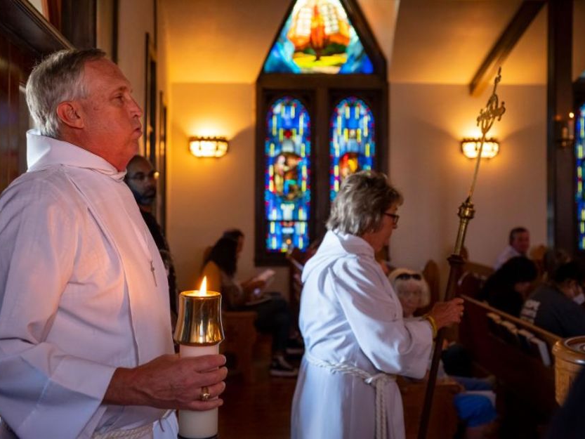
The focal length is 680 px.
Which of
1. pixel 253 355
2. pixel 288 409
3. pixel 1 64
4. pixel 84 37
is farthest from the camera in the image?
pixel 253 355

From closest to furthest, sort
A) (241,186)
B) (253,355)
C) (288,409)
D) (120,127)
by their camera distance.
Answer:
(120,127), (288,409), (253,355), (241,186)

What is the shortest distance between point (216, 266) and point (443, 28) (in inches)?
154

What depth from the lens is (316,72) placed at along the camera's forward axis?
854 centimetres

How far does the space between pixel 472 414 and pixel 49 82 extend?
116 inches

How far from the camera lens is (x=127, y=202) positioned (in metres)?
1.45

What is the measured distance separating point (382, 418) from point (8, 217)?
156 cm

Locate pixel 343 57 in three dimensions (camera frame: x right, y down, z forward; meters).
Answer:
(0.64, -2.05, 8.61)

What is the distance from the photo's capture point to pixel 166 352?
1.42m

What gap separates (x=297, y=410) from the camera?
2485 mm

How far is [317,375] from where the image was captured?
2.40 metres

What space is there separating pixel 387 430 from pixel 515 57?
6.80 metres

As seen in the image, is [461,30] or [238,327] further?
[461,30]

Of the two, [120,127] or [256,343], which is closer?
[120,127]

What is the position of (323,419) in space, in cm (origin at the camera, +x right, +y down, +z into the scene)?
(11, 69, 236)

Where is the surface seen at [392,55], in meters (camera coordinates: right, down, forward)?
(1.18, -1.93, 8.05)

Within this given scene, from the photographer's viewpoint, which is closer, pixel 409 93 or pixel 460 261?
pixel 460 261

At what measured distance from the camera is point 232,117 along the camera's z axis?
326 inches

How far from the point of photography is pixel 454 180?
336 inches

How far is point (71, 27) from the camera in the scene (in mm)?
2945

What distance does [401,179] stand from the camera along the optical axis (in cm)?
848

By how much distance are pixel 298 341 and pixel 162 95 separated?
115 inches

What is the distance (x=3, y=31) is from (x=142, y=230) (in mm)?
1054
